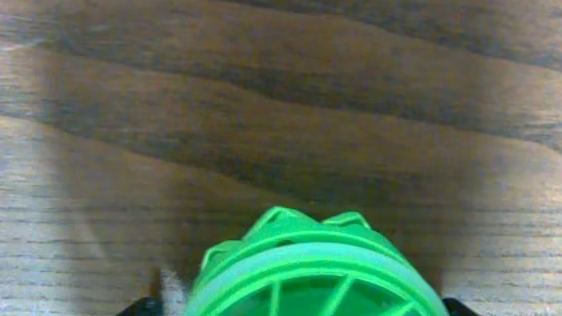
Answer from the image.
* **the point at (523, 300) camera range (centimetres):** 10
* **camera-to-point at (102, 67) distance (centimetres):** 8
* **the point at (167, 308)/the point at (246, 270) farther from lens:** point at (167, 308)
